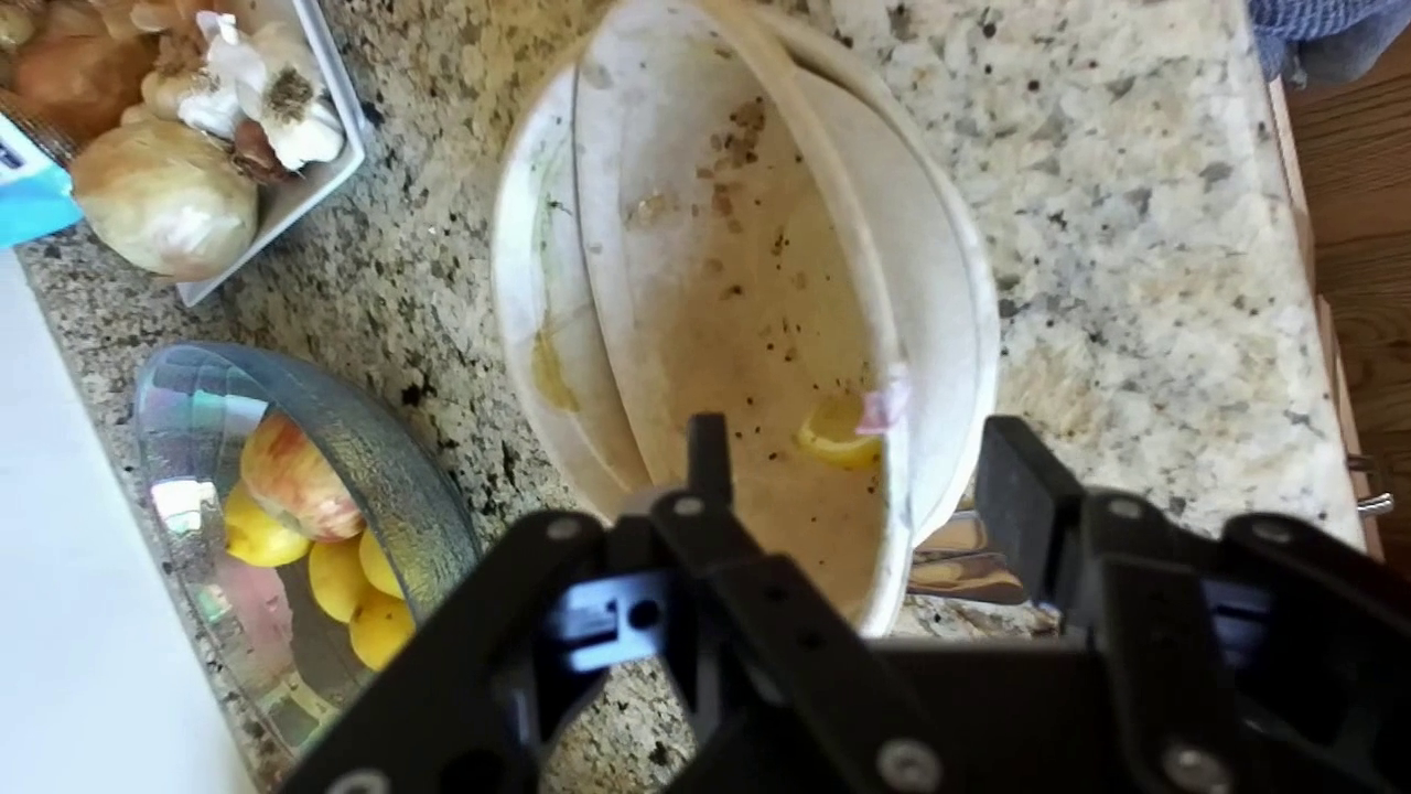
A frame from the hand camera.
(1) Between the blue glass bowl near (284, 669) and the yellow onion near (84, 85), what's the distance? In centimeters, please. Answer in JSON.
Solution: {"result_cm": 38.4}
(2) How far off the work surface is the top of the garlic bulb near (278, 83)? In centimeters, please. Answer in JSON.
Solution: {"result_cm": 5.4}
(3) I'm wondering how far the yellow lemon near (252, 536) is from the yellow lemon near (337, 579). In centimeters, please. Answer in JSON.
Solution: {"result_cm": 6.1}
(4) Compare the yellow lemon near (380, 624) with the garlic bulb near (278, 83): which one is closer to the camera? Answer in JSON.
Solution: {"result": "garlic bulb"}
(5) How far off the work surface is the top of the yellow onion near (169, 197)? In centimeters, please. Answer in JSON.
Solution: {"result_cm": 10.2}
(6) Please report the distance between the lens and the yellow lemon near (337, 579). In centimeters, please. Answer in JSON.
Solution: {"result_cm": 50.0}
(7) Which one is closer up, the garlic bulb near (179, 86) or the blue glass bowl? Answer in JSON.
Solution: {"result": "garlic bulb"}
